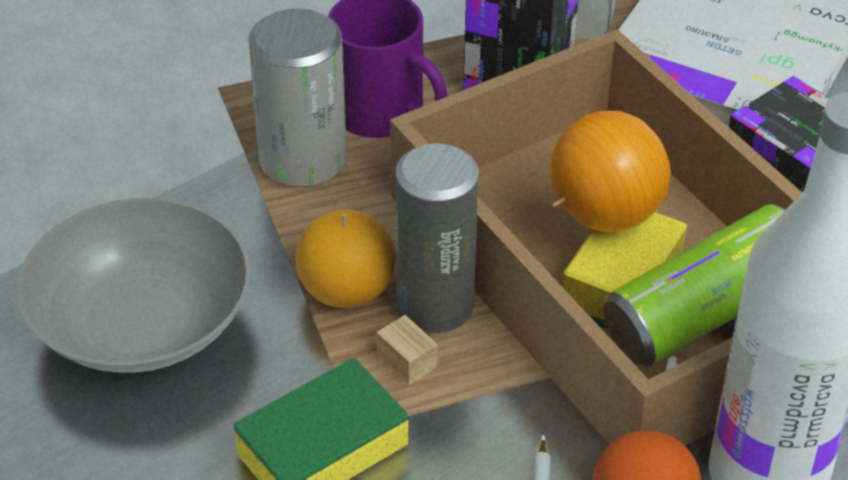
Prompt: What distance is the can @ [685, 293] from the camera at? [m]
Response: 1.064 m

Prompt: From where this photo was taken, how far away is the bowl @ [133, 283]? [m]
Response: 1.200 m

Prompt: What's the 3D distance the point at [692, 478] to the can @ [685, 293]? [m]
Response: 0.117 m

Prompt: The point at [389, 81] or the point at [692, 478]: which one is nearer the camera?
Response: The point at [692, 478]

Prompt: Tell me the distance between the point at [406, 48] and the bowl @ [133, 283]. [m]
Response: 0.265 m

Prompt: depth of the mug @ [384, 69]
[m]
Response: 1.268 m

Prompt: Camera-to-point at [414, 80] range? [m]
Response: 1.294 m

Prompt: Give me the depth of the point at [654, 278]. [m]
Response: 1.072 m

